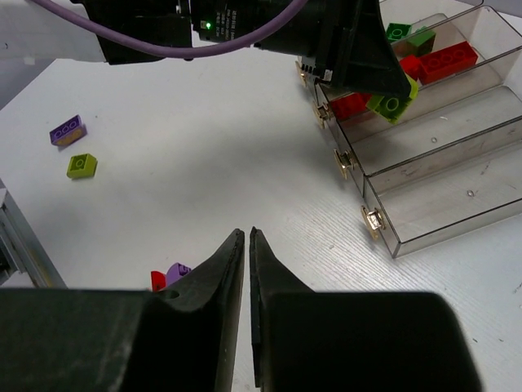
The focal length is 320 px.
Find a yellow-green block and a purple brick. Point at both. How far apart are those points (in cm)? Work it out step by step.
Yellow-green block: at (82, 165), depth ≈ 52.5 cm
Purple brick: at (71, 131), depth ≈ 56.2 cm
Difference across the image ≈ 7.8 cm
Depth difference = 56.2 − 52.5 = 3.7 cm
Total distance = √(difference across the image² + depth difference²) = √(7.8² + 3.7²) = 8.6 cm
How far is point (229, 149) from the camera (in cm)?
47.8
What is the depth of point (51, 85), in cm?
67.8
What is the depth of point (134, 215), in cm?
47.9
